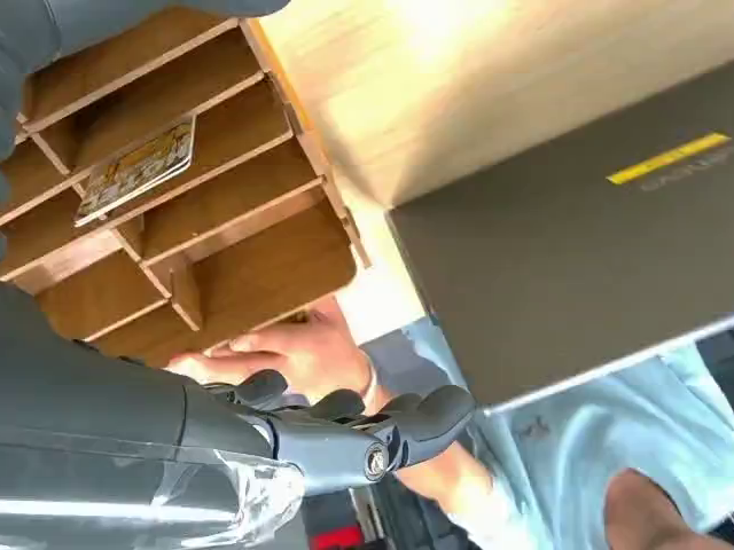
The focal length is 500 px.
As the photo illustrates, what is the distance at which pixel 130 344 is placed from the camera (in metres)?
0.284

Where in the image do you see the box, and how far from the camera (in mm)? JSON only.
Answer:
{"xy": [194, 230], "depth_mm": 235}

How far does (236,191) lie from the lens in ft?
0.788

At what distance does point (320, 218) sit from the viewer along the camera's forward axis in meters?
0.293

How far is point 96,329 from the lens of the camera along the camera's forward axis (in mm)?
261

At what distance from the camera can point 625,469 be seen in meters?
0.638

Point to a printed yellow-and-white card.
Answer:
[137, 171]

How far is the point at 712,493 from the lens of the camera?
2.010ft

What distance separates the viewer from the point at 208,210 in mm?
240

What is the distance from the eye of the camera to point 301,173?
235 millimetres
